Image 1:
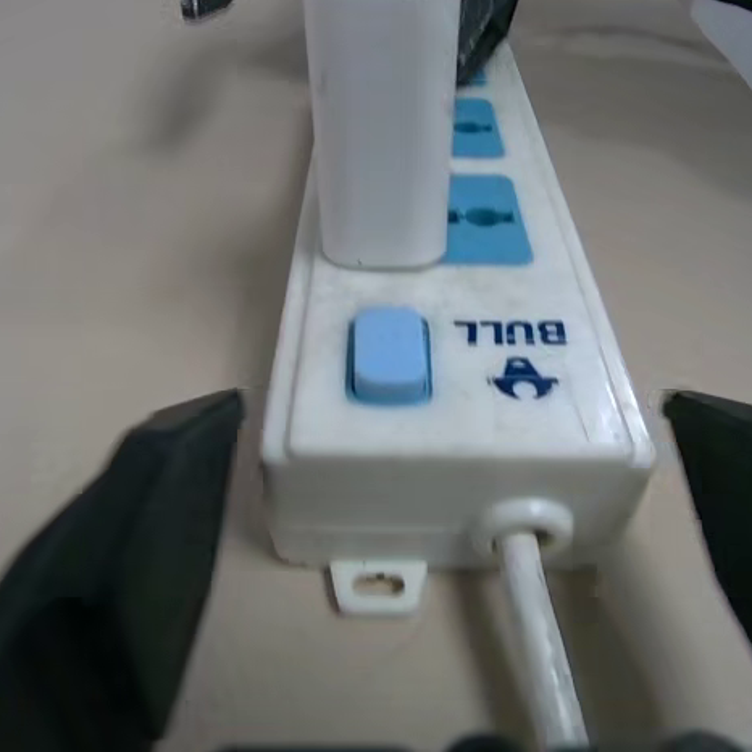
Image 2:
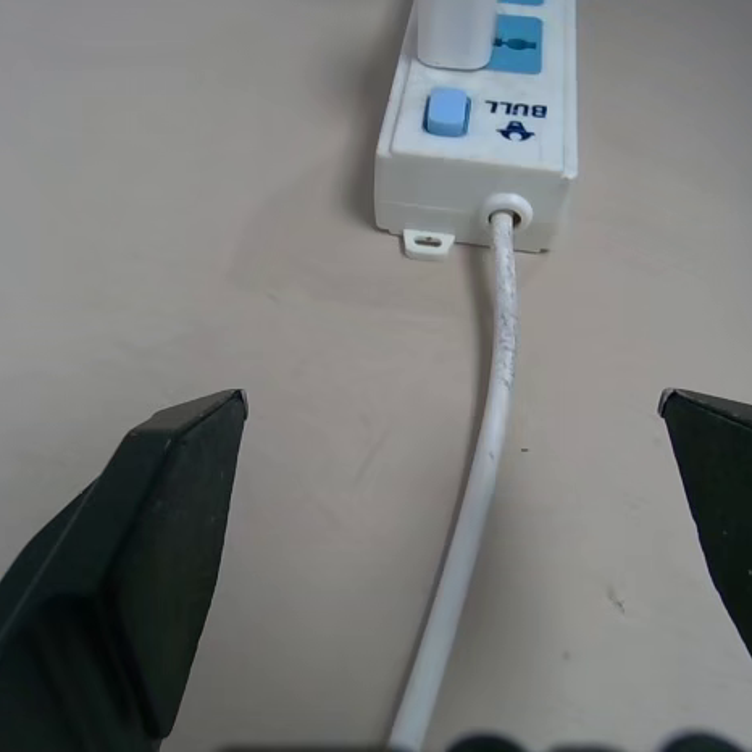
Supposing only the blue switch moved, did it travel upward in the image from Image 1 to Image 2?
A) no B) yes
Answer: B) yes
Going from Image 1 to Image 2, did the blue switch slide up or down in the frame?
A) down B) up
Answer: B) up
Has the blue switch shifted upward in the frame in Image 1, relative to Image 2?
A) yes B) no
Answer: B) no
